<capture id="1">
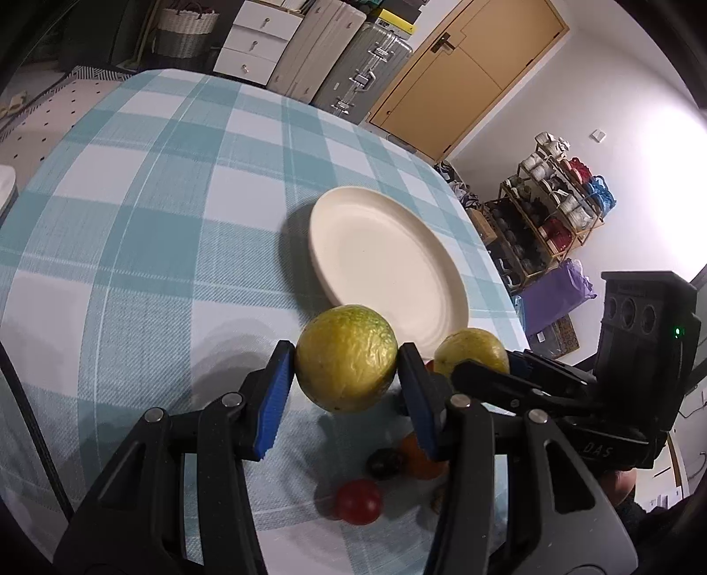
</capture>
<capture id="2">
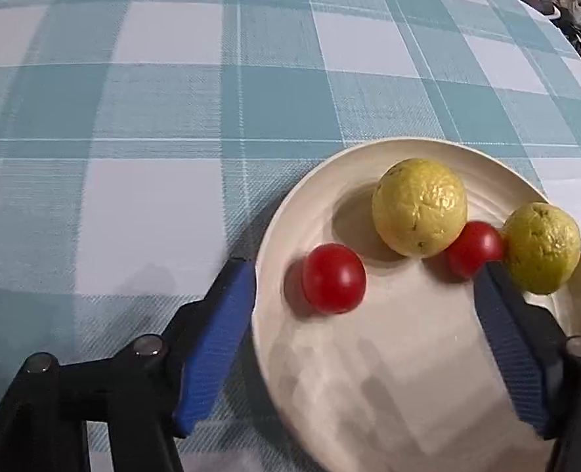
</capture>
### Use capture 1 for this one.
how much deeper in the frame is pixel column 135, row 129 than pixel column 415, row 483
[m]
It's 0.034m farther away.

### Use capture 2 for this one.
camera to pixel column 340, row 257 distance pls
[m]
Somewhere near 0.209m.

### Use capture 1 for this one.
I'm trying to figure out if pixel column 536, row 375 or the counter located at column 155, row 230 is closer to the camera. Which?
Pixel column 536, row 375 is nearer the lens.

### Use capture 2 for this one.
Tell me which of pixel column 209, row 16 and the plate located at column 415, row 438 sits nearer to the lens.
The plate located at column 415, row 438, it seems.

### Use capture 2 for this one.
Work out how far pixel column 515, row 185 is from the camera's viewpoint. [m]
0.263m.

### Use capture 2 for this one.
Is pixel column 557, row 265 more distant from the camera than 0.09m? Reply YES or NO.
YES.

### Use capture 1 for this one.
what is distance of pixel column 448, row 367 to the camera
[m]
Estimated at 0.177m.

